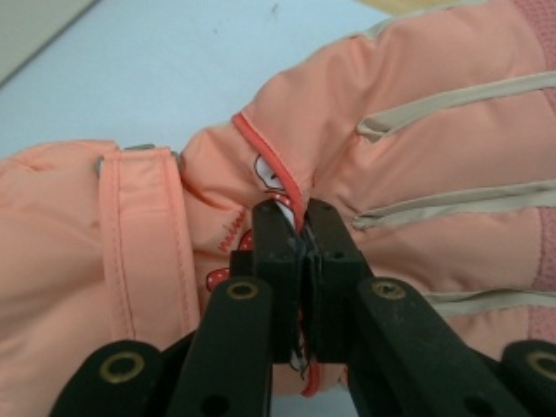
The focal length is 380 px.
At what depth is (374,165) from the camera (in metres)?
0.123

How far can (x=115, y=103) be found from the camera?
0.180m

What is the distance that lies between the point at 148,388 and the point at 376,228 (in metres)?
0.090

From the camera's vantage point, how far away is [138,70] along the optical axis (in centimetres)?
18.7

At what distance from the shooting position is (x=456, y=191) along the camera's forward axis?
122 millimetres

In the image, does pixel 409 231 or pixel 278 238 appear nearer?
pixel 278 238

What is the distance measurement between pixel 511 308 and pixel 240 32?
0.555 feet

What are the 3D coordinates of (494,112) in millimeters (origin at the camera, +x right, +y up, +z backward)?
(69, 31, -123)

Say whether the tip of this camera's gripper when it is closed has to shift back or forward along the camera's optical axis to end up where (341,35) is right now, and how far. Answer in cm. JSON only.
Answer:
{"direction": "forward", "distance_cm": 7.8}

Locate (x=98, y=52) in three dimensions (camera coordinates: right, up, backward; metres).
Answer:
(-0.095, 0.082, -0.193)

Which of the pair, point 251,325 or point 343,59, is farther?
point 343,59

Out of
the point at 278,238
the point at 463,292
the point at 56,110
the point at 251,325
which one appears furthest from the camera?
the point at 56,110

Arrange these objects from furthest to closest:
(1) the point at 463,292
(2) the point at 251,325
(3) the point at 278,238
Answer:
(1) the point at 463,292, (3) the point at 278,238, (2) the point at 251,325

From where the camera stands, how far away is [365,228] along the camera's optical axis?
0.411 ft

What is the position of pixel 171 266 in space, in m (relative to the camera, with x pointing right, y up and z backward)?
(-0.027, -0.015, -0.095)

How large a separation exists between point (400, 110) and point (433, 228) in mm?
40

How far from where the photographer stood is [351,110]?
0.122 meters

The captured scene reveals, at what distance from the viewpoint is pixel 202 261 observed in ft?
0.380

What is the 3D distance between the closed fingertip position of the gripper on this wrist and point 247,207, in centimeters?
1.5

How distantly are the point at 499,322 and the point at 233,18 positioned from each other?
0.181m

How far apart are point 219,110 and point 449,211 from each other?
10.8 centimetres

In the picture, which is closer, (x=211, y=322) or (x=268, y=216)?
(x=211, y=322)

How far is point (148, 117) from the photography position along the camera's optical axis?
0.176m

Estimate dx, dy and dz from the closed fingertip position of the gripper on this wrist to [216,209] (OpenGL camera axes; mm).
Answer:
(-22, 6, -3)

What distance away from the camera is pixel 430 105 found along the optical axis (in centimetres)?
12.6

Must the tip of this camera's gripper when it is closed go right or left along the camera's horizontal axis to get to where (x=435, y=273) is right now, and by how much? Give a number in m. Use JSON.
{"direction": "right", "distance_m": 0.045}

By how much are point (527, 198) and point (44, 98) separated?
0.212 meters
